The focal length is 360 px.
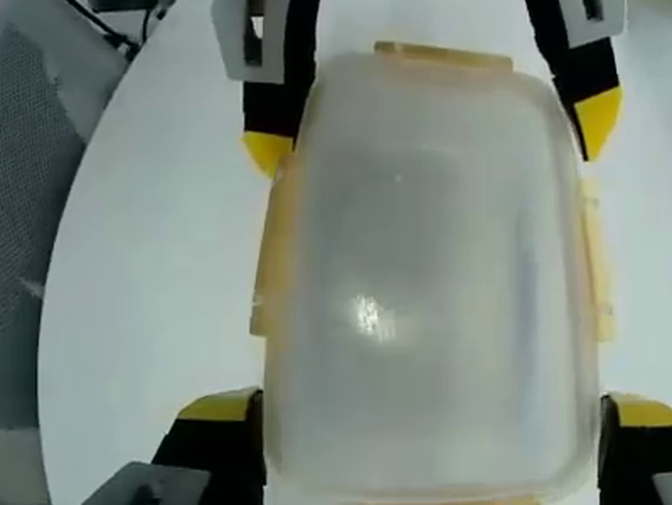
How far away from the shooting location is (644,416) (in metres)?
0.062

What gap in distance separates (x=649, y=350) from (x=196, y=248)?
0.906ft

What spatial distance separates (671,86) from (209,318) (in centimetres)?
43.6

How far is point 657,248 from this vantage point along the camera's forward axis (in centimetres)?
16.4

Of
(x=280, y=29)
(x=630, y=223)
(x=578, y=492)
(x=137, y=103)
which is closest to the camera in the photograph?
(x=280, y=29)

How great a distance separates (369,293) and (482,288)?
0.049 meters

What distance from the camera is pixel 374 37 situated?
0.766 ft

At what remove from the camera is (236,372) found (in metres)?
0.174

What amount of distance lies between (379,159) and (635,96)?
9.74 inches

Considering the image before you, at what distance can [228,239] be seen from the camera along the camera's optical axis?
196 millimetres

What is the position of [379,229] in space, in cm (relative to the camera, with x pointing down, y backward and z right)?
(-1.0, -15.7, 1.9)

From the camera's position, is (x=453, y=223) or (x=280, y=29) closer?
(x=280, y=29)

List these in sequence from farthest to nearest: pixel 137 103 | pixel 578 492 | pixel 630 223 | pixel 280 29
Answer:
pixel 137 103 > pixel 630 223 > pixel 578 492 > pixel 280 29

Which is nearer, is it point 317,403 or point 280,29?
point 280,29

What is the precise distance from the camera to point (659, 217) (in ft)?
0.558

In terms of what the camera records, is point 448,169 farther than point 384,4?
No

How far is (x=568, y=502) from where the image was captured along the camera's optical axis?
0.424ft

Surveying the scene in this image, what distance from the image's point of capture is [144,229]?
0.673 ft

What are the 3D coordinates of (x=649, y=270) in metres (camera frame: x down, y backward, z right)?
(0.013, -0.161, 0.194)

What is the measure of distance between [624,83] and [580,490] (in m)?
0.318

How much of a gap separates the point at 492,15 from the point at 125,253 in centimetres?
33.5

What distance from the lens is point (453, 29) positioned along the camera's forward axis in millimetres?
233

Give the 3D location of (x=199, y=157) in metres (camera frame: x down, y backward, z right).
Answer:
(-0.059, -0.215, -0.091)
